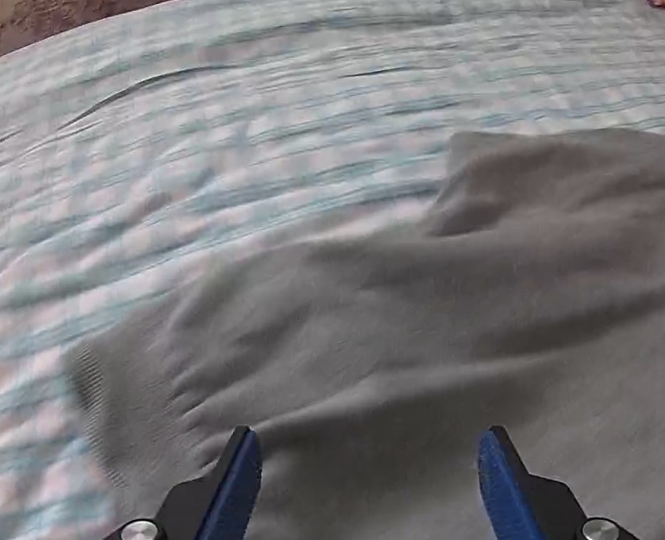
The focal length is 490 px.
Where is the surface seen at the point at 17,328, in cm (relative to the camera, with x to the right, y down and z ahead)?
(-19.2, 3.1, 25.2)

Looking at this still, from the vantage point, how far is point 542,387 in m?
0.210

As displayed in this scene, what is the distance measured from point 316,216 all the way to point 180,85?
0.762 feet

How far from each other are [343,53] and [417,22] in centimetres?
11.3

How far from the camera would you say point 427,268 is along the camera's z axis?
0.755ft

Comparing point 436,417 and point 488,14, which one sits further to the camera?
point 488,14

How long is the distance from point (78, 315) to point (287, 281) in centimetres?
13.9

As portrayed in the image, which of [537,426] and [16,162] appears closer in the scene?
[537,426]

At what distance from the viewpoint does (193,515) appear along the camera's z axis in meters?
0.078

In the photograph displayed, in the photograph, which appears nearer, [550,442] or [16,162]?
[550,442]

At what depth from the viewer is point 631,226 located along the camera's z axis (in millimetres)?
274

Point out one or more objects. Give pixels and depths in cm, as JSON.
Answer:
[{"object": "soft grey jersey-knit pants", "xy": [532, 286], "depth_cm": 23.5}, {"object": "pale blue-and-white checked sheet", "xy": [51, 207], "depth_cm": 32.5}]

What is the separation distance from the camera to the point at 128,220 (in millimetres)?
306

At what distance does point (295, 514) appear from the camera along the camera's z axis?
16.0 cm

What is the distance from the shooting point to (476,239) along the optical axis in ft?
0.807

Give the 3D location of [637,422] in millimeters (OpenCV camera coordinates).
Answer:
(146, 71, 194)

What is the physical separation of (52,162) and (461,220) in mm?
328

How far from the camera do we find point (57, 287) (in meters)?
0.271
